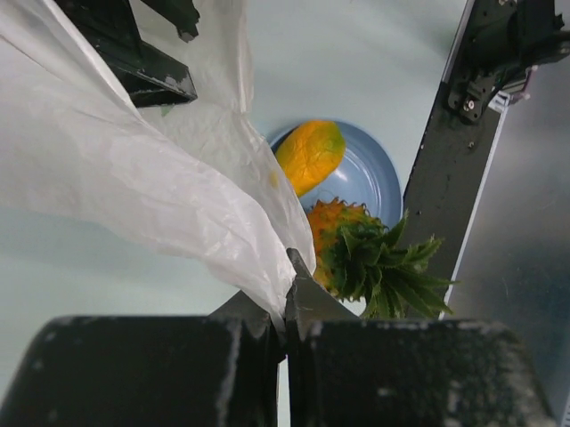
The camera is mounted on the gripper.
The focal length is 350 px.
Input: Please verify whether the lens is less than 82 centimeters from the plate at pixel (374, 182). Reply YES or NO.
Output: YES.
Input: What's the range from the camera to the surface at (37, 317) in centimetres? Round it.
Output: About 32 centimeters.
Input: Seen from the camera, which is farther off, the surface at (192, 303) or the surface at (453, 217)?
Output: The surface at (453, 217).
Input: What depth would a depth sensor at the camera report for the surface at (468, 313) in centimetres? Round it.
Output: About 51 centimeters.
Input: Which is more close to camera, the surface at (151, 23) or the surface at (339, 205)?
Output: The surface at (151, 23).
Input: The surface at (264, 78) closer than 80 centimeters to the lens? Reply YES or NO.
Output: YES.
